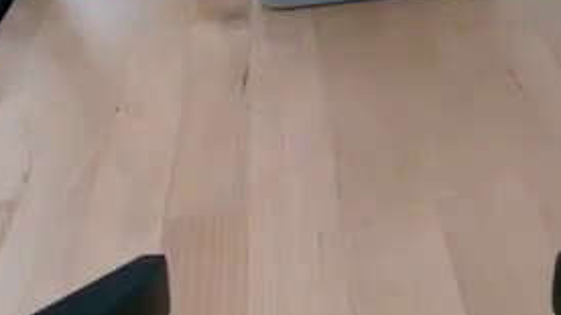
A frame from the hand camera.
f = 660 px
Query: Camera distance of the point at <13, 259>? Report lengths in inches. Roughly is fine. Digits only.
Result: 14
Query: Compare the depth of the point at <342, 301> and the point at <277, 84>; which is closer to the camera?
Result: point at <342, 301>
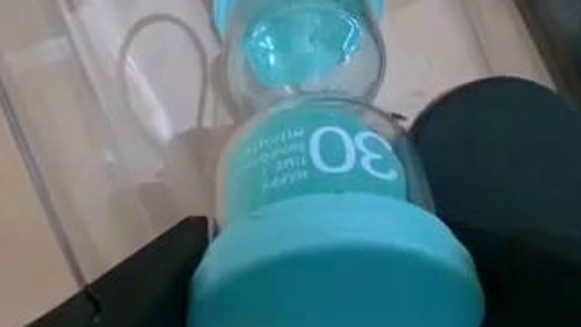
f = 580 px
Query: Camera distance of the point at <151, 306>? Report lengths in inches. Roughly is fine. Digits only.
Result: 3
Query: Compare the depth of the point at <260, 184> and the point at <67, 63>; which is closer to the camera?
Result: point at <260, 184>
